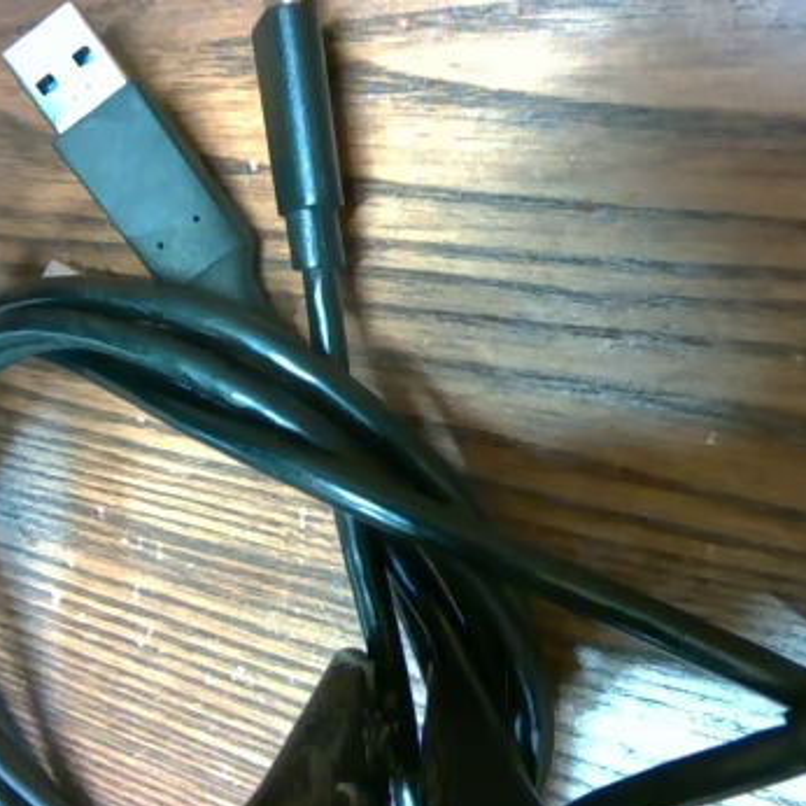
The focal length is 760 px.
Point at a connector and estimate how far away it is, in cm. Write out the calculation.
Position in the image: (131, 159)
Opposite edges: (103, 207), (186, 144)
Size in pixels = sqrt((186 - 103)^2 + (207 - 144)^2) = 104 px
True size ≈ 1.4 cm
Distance = focal length * true size / size in pixels = 760 * 1.4 / 104 = 10.2 cm
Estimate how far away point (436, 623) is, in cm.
9.6
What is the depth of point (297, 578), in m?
0.117
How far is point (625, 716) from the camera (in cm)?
10.1
